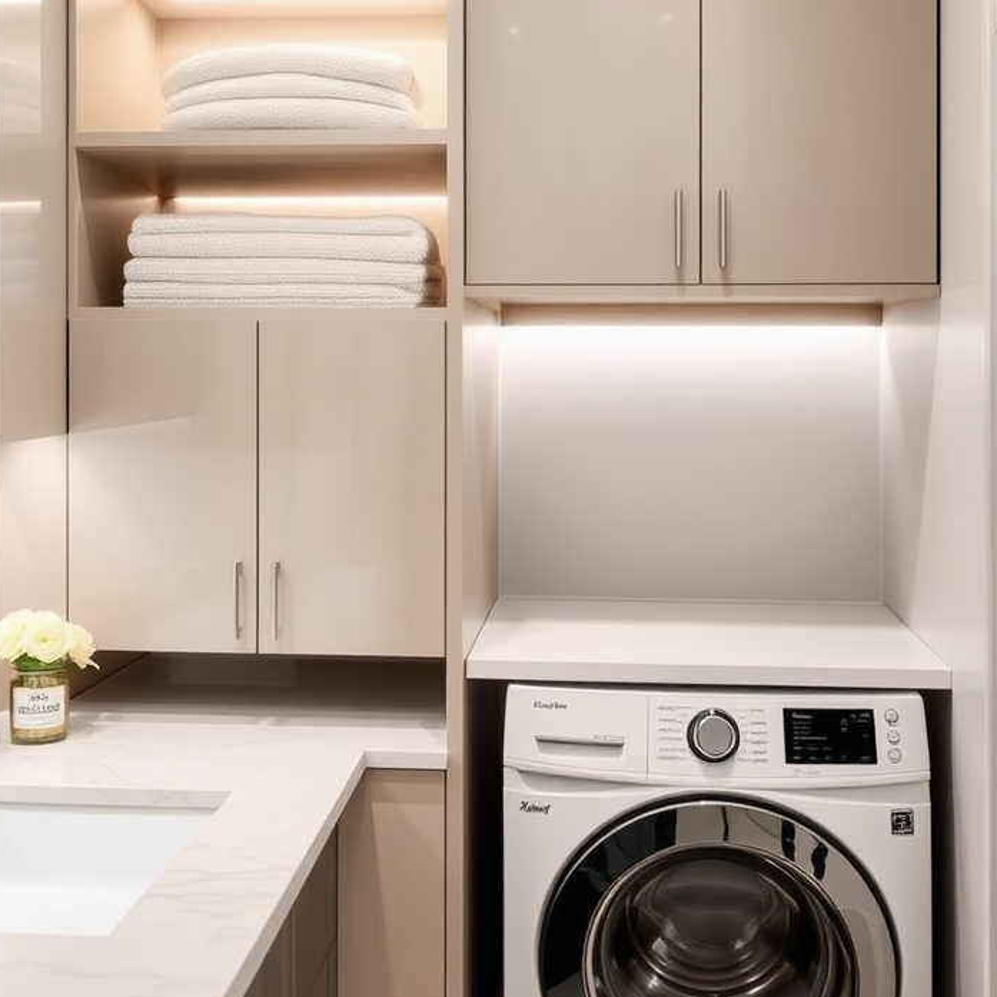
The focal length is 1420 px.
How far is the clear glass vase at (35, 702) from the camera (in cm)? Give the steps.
Opposite edges: (39, 670), (39, 744)
Actual span: about 11.3 cm
Span in pixels = 744 - 670 = 74 px
Distance = focal length * actual span / span in pixels = 1420 * 11.3 / 74 = 216.8 cm
